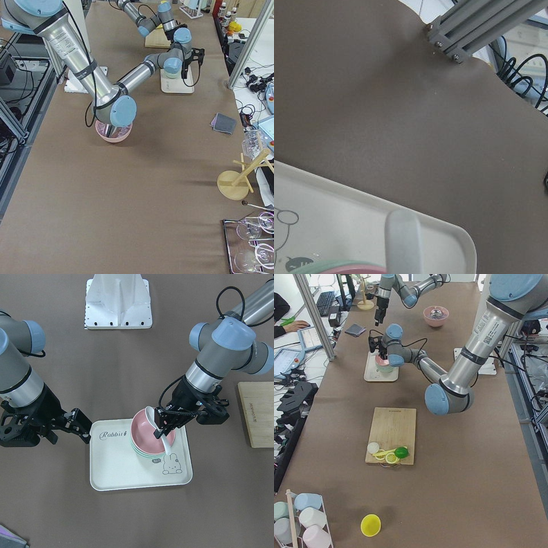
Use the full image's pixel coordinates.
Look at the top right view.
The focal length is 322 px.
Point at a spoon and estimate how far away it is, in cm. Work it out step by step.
Position in the image: (403, 265)
Edge pixels: (386, 269), (422, 267)
Span in pixels = √((422 - 386)² + (269 - 267)²) = 36 px
Real span ≈ 1.5 cm
Depth = focal length · real span / span in pixels = 322 · 1.5 / 36 = 13.4 cm
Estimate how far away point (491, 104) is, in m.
0.495
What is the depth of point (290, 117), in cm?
30.9
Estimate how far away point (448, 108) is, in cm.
43.8
